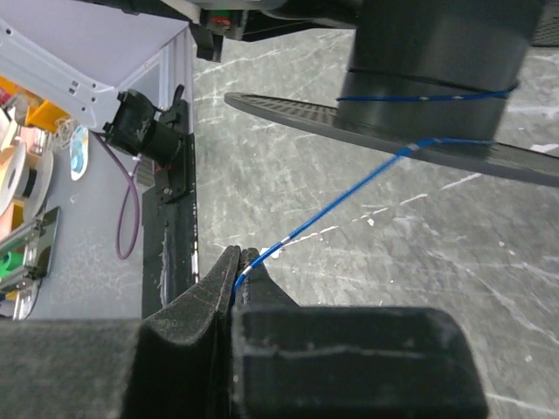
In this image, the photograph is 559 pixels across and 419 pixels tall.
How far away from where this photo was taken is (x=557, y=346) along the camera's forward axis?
300 mm

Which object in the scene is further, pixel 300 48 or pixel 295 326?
pixel 300 48

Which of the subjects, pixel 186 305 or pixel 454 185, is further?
pixel 454 185

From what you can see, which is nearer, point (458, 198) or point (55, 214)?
point (458, 198)

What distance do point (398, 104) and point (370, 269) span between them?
0.825 ft

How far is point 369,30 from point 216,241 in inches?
15.72

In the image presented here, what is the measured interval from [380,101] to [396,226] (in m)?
0.24

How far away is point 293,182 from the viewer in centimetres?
49.2

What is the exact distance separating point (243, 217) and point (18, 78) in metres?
0.32

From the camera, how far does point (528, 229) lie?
1.098ft

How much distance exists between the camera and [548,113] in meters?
0.35

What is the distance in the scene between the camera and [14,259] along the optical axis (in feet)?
2.90

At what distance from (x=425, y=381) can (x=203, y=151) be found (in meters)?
0.61

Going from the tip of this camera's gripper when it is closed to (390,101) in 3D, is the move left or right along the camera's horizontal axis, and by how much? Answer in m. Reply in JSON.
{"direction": "right", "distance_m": 0.066}

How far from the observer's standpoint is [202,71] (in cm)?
69.5

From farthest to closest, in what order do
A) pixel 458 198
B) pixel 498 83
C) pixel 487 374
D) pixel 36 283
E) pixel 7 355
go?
1. pixel 36 283
2. pixel 458 198
3. pixel 487 374
4. pixel 498 83
5. pixel 7 355

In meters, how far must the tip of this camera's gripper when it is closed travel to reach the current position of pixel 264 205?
0.36

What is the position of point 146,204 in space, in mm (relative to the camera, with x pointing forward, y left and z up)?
(653, 235, 8)

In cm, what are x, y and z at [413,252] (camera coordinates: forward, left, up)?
(38.1, -13.1, -4.3)

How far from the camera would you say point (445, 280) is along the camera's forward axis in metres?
0.36

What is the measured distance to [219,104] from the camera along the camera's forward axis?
633mm

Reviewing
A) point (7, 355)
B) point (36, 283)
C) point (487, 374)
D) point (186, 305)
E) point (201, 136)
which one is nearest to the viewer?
point (7, 355)

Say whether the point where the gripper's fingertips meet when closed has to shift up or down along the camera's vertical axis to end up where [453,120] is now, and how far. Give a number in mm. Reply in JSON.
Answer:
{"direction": "up", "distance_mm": 58}

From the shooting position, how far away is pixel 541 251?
1.064ft

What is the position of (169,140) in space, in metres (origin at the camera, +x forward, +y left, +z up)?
(0.616, 0.182, 0.115)

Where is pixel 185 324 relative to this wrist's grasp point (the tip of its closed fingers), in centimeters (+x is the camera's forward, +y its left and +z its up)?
(-7.8, 0.3, -0.4)

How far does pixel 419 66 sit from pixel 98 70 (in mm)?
845
